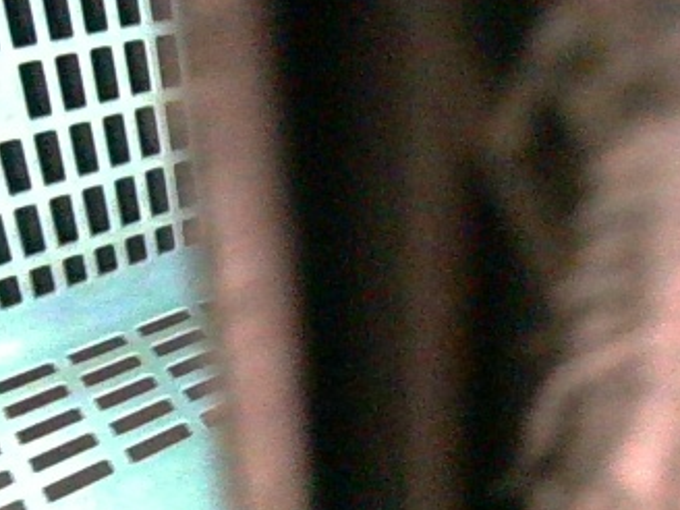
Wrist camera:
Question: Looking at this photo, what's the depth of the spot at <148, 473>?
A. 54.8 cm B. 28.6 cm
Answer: B

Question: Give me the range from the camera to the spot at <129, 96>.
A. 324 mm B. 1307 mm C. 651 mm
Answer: A

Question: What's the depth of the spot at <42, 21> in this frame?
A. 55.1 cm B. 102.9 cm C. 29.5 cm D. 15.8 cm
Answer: C

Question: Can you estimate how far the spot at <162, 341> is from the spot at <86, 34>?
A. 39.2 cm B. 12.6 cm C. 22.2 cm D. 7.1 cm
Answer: B

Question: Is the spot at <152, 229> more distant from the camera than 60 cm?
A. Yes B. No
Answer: B

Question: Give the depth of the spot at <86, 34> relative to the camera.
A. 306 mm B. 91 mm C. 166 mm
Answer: A

